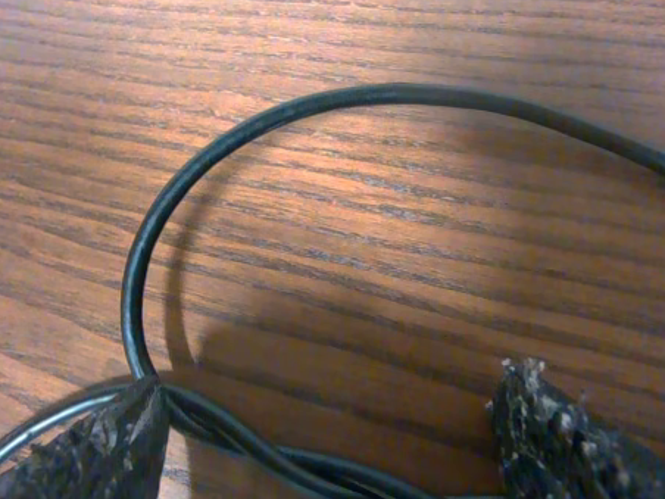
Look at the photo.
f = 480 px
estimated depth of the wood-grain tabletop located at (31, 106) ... 13.5 centimetres
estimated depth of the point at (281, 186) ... 11.8 centimetres
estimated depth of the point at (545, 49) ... 11.9 centimetres
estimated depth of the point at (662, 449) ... 9.3 centimetres
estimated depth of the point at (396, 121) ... 11.9 centimetres
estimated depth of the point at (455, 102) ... 11.7 centimetres
